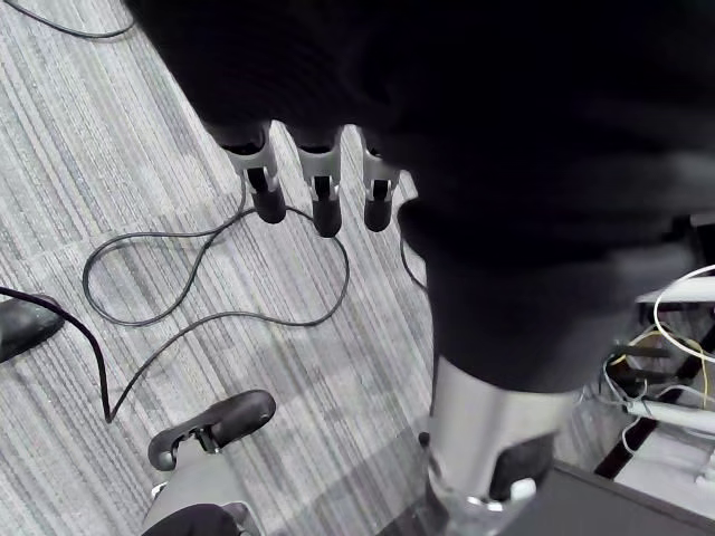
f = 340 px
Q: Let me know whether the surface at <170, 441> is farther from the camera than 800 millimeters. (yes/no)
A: no
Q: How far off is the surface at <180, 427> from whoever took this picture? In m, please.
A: The surface at <180, 427> sits about 0.552 meters away.
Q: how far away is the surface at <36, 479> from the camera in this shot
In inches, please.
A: About 18.7 inches.
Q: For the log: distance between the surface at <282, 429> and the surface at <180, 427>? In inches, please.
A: Roughly 6.7 inches in a straight line.
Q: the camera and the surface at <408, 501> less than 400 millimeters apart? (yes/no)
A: no
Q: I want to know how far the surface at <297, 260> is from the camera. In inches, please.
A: It's 26.3 inches away.
